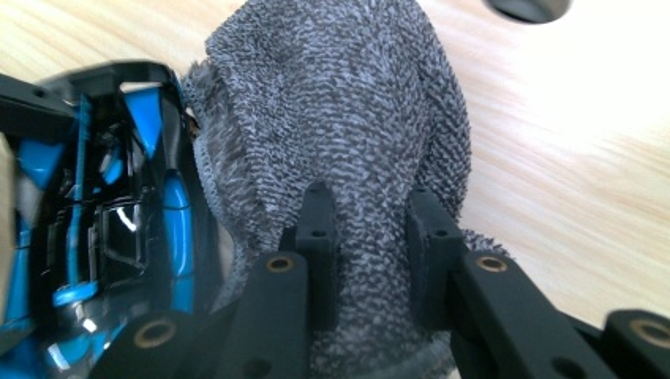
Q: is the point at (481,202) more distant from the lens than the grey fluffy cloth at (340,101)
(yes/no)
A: Yes
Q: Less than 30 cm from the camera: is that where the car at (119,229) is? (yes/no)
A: Yes
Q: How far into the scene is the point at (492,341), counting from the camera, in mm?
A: Its depth is about 54 mm.
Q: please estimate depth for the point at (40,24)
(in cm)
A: Close to 19.2 cm.
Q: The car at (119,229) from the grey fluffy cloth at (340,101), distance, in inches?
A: I get 3.2 in.
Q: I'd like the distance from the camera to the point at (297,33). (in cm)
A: Approximately 10.5 cm.
